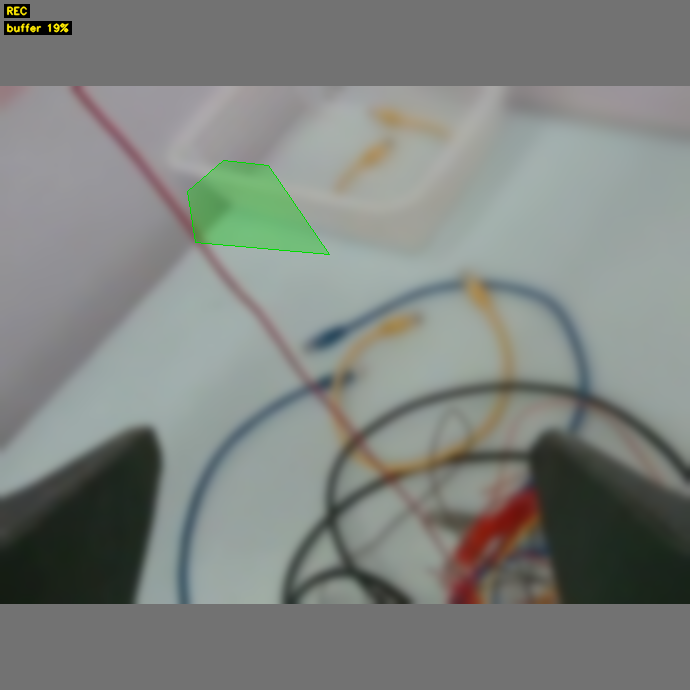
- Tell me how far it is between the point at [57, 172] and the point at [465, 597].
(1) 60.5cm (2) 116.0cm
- 1
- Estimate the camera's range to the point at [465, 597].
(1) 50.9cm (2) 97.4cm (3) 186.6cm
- 1
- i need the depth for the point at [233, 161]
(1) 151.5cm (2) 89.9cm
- 2
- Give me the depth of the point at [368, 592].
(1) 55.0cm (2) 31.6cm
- 1
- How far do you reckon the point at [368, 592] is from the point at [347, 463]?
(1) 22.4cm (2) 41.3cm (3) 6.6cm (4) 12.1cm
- 4
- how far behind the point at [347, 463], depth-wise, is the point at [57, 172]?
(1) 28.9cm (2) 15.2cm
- 2
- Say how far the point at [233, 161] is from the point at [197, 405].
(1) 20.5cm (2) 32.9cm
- 2
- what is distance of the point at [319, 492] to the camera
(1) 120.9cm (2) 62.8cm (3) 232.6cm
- 2
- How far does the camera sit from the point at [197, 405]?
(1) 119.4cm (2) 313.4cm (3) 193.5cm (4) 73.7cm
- 4
